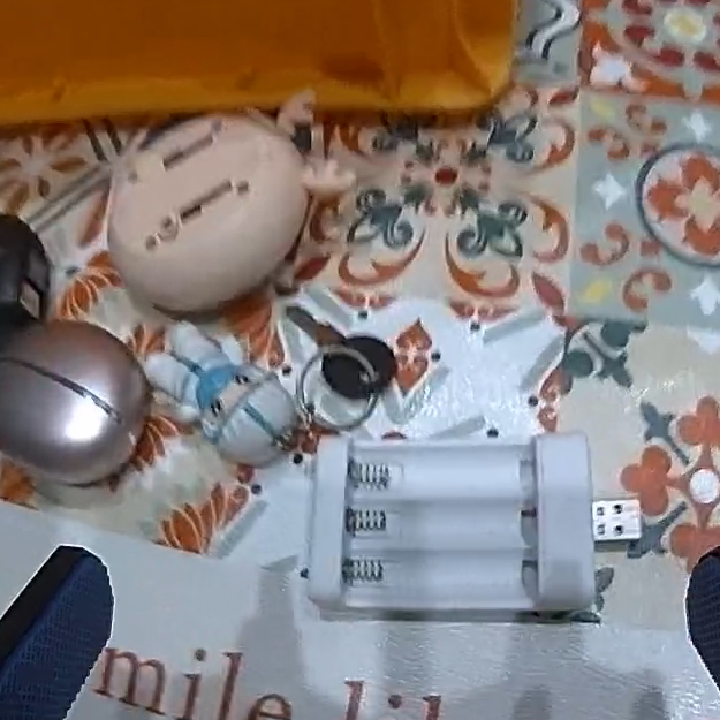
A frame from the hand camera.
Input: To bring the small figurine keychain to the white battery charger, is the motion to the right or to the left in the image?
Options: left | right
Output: right
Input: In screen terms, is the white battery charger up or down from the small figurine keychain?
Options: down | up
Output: down
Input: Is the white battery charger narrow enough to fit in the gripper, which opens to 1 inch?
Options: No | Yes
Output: No
